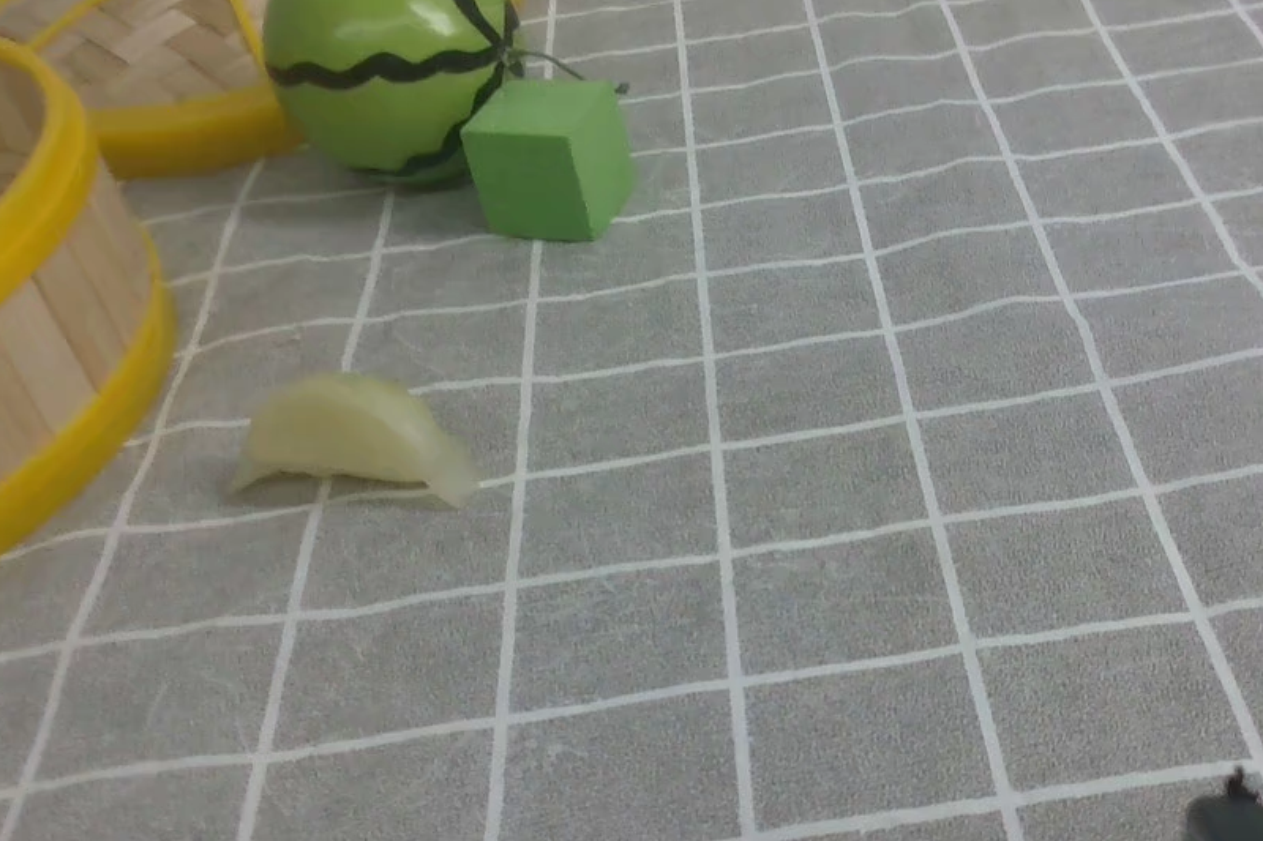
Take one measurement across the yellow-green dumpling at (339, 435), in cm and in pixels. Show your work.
Physical size ~ 5.2 cm
Opposite edges: (249, 430), (461, 444)
Size in the image = sqrt((461 - 249)**2 + (444 - 430)**2) = 212 px
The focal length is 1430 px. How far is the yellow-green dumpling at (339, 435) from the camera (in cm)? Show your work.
Distance = focal length * physical size / size in the image = 1430 * 5.2 / 212 = 35.1 cm
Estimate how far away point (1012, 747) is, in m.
0.29
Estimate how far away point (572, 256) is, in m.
0.44
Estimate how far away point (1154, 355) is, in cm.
37.6
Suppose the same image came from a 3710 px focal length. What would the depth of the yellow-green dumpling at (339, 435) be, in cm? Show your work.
Distance = focal length * physical size / size in the image = 3710 * 5.2 / 212 = 91.0 cm
